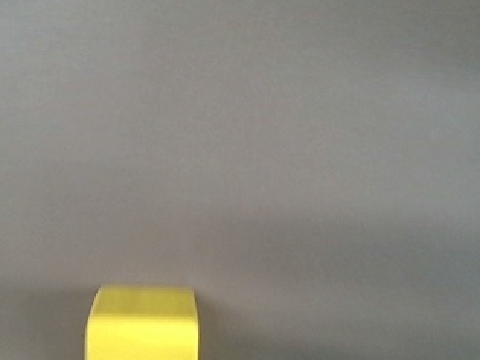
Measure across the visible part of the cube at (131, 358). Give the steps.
Physical span ≈ 4.9 cm
Edge pixels: (84, 358), (198, 358)
Span in pixels = 198 - 84 = 114 px
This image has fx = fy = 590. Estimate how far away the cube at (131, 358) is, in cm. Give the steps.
Depth = focal length · physical span / span in pixels = 590 · 4.9 / 114 = 25.4 cm
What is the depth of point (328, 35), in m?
0.285
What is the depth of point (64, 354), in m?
0.308
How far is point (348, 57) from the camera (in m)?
0.286
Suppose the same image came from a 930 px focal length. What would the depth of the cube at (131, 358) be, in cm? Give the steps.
Depth = focal length · physical span / span in pixels = 930 · 4.9 / 114 = 40.0 cm
